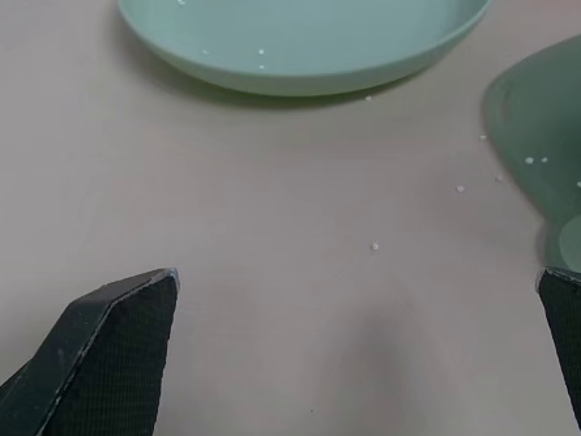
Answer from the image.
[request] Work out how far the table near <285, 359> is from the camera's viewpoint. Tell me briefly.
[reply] 14.8 centimeters from the camera.
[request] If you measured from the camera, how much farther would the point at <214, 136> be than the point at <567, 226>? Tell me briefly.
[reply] About 4.8 centimeters.
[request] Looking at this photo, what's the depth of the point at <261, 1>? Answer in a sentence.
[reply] That's 28.6 centimeters.
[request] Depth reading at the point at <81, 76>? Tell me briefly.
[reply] Approximately 25.4 centimeters.
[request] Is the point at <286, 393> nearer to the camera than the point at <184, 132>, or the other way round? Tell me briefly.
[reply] Closer: the point at <286, 393>
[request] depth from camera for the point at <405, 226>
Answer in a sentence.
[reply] The depth is 18.0 centimeters.
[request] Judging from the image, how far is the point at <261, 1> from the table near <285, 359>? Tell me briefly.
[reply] Straight line: 21.2 centimeters.
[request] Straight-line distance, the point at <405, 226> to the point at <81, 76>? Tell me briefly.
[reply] About 17.5 centimeters apart.
